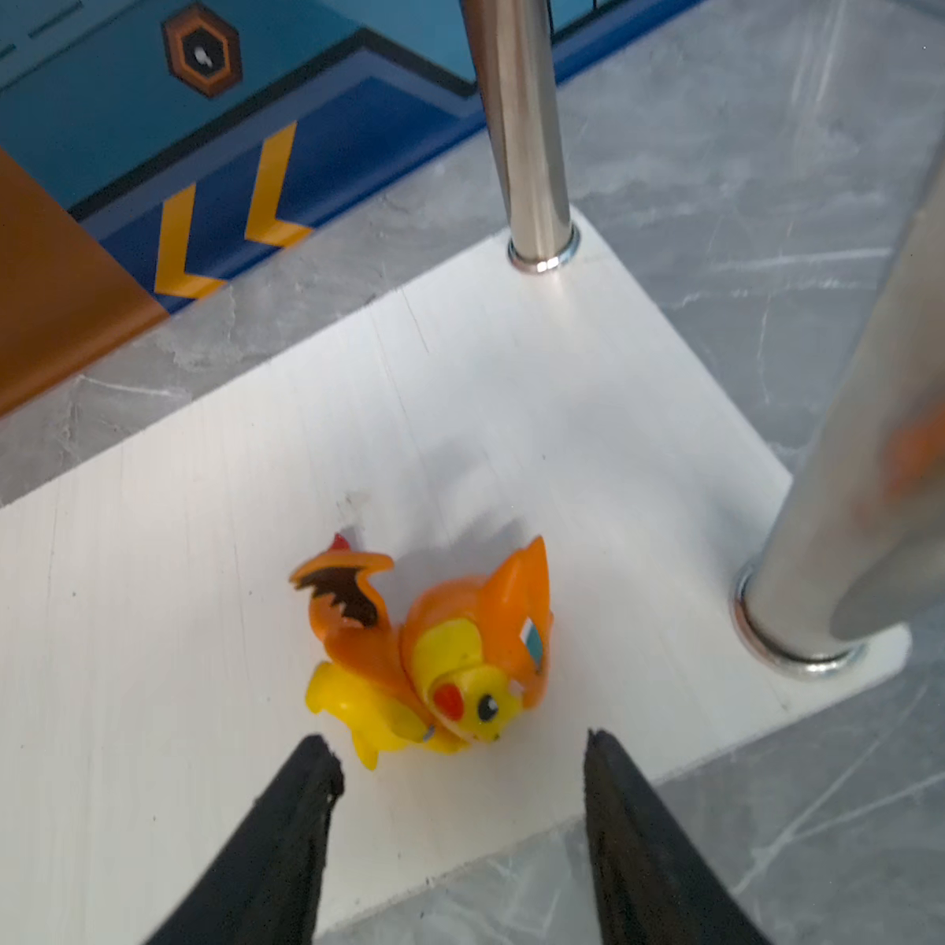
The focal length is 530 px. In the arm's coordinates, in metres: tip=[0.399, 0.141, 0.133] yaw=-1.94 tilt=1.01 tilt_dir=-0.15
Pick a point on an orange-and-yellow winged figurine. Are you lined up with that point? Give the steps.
Orange-and-yellow winged figurine: pixel (436, 654)
Going straight down, the gripper lands at: (521, 763)
Gap right in the picture ≈ -0.010 m
Gap up in the picture ≈ 0.020 m
Picture right, in the arm's axes = (cos(yaw), sin(yaw)) = (cos(-1.94), sin(-1.94)) = (-0.361, -0.933)
Picture up, in the arm's axes = (-sin(yaw), cos(yaw)) = (0.933, -0.361)
Move = gap right × picture right + gap up × picture up = -0.010 × (-0.361, -0.933) + 0.020 × (0.933, -0.361) = (0.022, 0.002) m
Goal = tip + move = (0.399, 0.141) + (0.022, 0.002) = (0.421, 0.143) m
Length of the move = √(0.022² + 0.002²) = 0.022 m
Lined up (within 0.02 m)? 0.022 ≥ 0.02, so no
